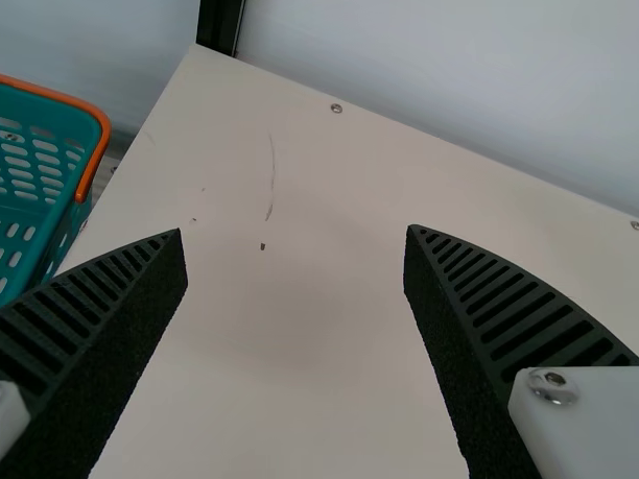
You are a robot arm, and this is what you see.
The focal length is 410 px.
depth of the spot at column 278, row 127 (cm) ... 41.0
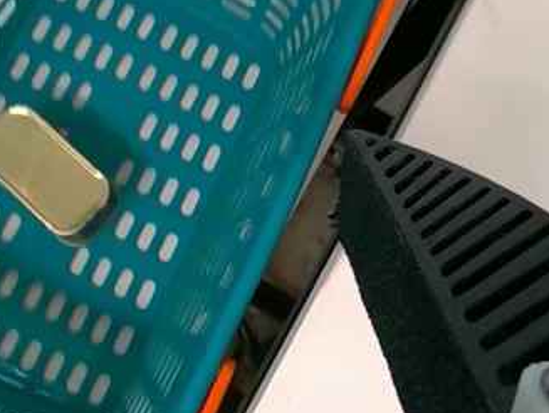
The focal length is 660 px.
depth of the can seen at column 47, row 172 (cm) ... 42.2
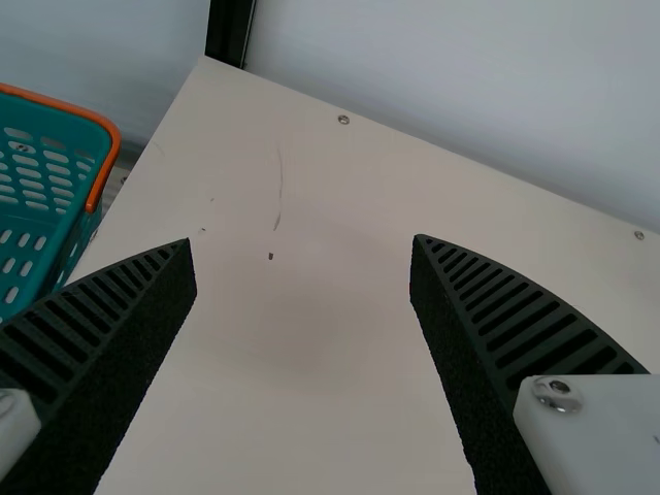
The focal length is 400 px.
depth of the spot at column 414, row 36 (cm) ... 43.8
